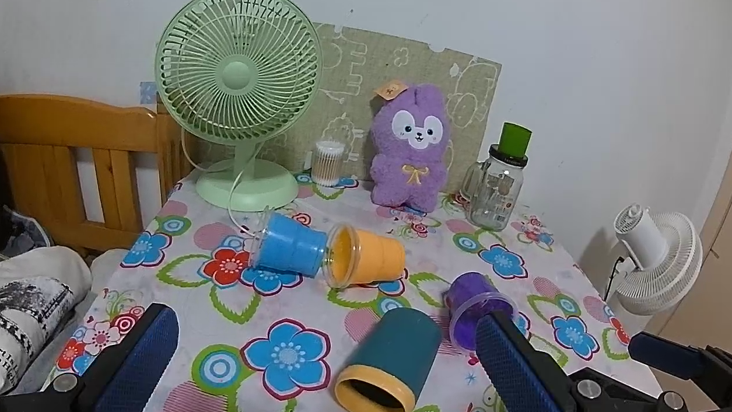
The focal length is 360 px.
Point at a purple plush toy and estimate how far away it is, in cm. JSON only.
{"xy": [409, 130], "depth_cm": 58.9}
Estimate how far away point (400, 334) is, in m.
0.297
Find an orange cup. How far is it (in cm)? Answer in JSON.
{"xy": [357, 256], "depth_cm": 38.6}
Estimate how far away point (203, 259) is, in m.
0.430
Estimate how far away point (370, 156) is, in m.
0.696
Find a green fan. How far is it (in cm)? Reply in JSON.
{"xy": [238, 59], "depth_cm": 40.2}
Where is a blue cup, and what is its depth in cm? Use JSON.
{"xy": [283, 243], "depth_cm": 40.1}
